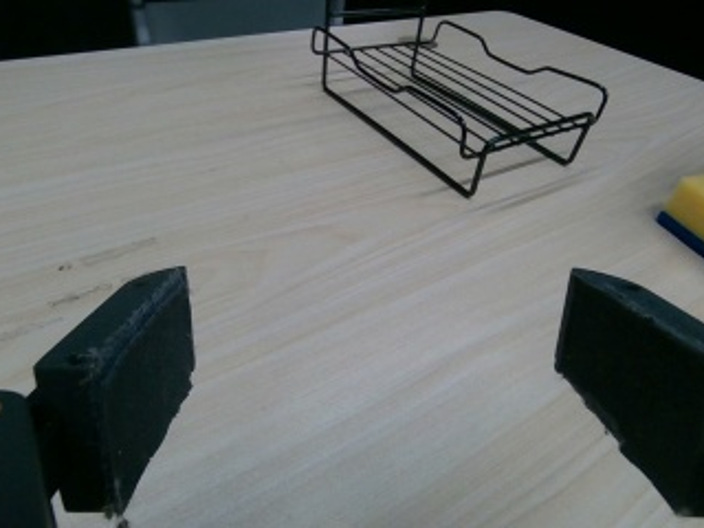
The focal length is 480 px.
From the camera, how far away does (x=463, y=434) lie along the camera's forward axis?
19.6 centimetres

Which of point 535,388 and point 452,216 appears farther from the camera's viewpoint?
point 452,216

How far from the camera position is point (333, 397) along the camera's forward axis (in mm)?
203

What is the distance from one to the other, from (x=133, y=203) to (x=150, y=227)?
2.7cm

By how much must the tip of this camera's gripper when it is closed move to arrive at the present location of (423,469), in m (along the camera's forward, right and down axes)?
(0.071, 0.021, 0.072)

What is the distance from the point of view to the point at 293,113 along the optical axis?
0.397 m

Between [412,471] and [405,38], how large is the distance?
528 millimetres

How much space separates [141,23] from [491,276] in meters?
1.548

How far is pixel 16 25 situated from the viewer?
40.99 inches

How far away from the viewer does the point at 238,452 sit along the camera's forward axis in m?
0.180

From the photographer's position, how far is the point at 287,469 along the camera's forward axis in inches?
6.98

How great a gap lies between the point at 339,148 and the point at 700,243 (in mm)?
245

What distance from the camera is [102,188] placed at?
11.51 inches

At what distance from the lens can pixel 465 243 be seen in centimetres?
29.0

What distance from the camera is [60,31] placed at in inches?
45.33

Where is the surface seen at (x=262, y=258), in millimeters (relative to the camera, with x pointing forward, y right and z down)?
(261, -49, -3)

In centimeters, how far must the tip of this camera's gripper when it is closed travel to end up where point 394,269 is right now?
15.5

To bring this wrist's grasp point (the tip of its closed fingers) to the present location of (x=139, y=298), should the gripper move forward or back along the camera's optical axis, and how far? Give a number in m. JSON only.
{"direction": "back", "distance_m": 0.030}

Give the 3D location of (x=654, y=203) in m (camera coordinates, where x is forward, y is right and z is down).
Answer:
(0.349, 0.217, -0.043)

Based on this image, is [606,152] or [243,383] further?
[606,152]

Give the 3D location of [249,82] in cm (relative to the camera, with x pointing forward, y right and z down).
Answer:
(43.2, -9.4, -16.7)

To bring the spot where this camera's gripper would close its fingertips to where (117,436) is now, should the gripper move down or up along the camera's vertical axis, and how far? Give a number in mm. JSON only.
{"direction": "down", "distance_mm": 19}

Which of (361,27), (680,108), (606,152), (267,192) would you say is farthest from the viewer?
(361,27)

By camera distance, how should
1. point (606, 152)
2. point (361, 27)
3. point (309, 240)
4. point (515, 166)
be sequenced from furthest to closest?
point (361, 27)
point (606, 152)
point (515, 166)
point (309, 240)

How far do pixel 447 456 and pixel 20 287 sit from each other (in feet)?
0.703

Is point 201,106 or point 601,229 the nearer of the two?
point 601,229
